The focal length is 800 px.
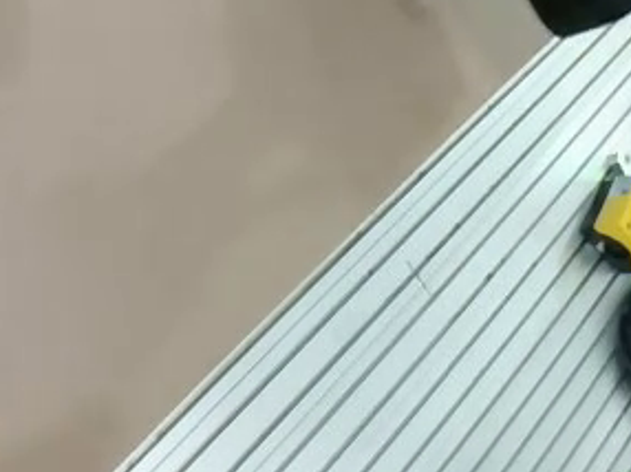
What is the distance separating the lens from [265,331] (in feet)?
2.050

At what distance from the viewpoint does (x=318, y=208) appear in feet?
1.628

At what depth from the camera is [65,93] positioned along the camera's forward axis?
422mm

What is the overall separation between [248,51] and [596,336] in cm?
52.5

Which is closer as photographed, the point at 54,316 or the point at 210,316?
the point at 54,316

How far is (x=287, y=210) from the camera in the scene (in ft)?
1.593

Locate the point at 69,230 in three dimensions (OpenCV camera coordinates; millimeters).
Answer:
(-132, -4, 417)

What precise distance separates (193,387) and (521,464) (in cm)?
43.0

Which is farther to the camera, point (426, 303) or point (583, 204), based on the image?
point (583, 204)

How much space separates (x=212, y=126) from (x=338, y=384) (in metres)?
0.275

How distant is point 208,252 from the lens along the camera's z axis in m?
0.456

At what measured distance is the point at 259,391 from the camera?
0.617 m

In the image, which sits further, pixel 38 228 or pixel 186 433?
pixel 186 433

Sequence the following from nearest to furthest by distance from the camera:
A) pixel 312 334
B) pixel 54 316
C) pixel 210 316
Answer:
pixel 54 316 → pixel 210 316 → pixel 312 334

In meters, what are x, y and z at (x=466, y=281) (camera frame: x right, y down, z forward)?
(0.140, 0.041, 0.731)

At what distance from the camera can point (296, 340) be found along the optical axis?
63.7 centimetres

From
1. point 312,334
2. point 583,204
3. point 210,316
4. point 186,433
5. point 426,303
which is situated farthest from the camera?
point 583,204

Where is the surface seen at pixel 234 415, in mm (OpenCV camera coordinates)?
(-63, 137, 604)

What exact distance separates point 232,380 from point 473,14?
33.3 centimetres

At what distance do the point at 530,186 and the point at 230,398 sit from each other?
37.6 centimetres

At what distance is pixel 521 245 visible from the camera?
0.770 metres

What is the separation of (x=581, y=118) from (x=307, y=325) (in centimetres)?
40.6

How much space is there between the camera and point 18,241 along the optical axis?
40.2 cm
